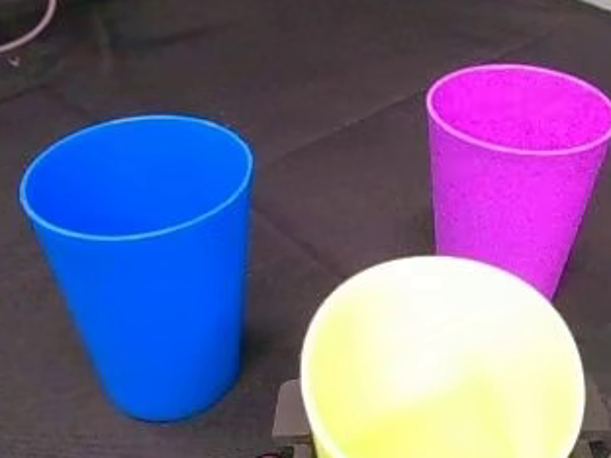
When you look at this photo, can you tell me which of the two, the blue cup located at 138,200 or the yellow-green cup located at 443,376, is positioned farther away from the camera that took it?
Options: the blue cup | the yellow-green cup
the blue cup
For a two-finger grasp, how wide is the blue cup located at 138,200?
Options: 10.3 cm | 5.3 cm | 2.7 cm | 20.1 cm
5.3 cm
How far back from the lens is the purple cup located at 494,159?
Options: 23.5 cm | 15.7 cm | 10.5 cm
23.5 cm
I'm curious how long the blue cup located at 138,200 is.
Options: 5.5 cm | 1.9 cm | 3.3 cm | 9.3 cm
9.3 cm
